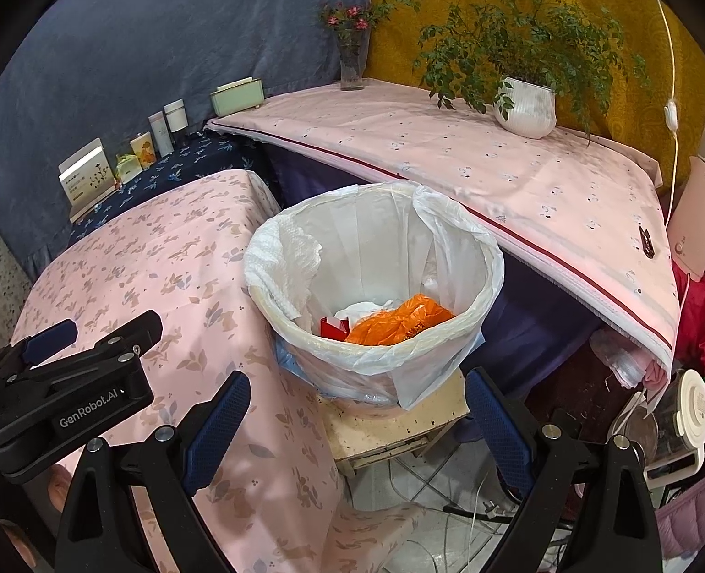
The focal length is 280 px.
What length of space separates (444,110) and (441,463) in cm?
103.9

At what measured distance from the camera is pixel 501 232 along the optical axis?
0.913ft

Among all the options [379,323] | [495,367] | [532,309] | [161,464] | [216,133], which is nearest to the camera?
[161,464]

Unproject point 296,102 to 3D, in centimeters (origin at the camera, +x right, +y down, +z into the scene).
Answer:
(-19.7, -63.6, 82.1)

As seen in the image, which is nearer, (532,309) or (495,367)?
(532,309)

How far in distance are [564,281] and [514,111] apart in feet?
1.540

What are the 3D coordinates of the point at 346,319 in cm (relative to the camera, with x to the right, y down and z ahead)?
(-1.0, 5.0, 43.4)

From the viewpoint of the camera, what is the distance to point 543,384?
44.9 centimetres

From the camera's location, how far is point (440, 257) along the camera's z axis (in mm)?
346

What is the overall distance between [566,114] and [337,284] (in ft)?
2.734

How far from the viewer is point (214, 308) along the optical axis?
255 millimetres

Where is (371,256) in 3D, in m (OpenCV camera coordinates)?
(0.029, -0.046, 0.427)

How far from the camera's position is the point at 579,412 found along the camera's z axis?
1.222 ft

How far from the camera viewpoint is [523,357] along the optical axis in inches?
21.13

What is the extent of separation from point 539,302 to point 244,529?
535 millimetres

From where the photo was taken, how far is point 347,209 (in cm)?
37.4

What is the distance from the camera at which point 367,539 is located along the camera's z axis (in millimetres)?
196

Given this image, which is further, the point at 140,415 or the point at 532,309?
the point at 532,309

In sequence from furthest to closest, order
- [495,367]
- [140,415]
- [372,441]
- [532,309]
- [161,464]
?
1. [495,367]
2. [532,309]
3. [372,441]
4. [140,415]
5. [161,464]

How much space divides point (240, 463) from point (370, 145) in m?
0.441

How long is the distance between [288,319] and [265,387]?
0.058m

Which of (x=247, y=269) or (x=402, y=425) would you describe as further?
(x=402, y=425)

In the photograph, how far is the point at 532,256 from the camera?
25.6 centimetres
